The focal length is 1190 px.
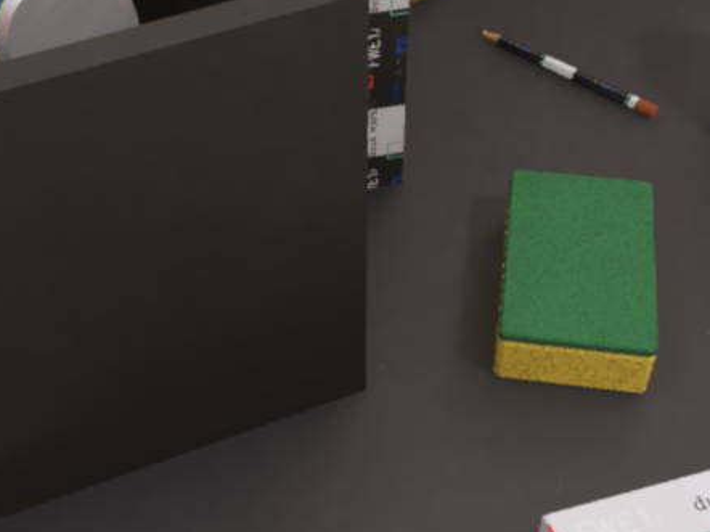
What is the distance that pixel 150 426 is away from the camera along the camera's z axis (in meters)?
0.500

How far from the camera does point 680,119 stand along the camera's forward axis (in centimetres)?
66.5

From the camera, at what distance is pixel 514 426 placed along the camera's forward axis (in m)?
0.534

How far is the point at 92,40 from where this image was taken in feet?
1.197

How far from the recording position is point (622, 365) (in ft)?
1.741

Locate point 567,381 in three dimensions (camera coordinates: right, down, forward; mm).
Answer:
(96, 52, 545)

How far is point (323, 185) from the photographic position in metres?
0.437

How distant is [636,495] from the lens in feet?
1.439

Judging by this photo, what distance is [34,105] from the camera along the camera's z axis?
14.10 inches

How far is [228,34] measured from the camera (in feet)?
1.212

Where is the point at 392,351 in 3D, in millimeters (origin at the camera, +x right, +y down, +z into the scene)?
(17, 40, 561)
